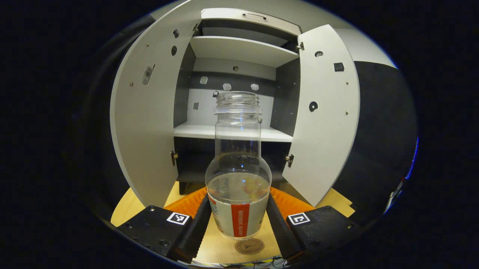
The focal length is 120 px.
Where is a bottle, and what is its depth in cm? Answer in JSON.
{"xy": [238, 175], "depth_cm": 9.3}
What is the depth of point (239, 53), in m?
0.473
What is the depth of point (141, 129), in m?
0.186
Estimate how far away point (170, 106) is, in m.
0.323
